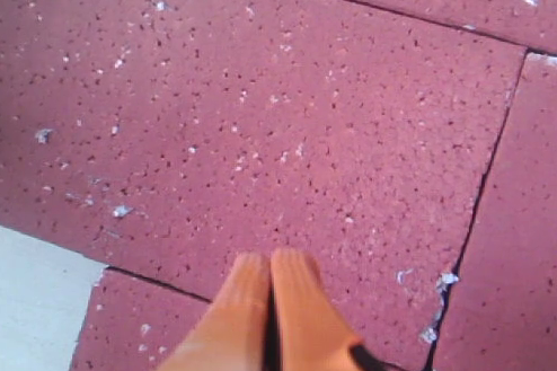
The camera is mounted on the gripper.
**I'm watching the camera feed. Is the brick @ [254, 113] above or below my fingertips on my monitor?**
above

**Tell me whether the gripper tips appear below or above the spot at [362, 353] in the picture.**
above

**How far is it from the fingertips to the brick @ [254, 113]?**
96 mm

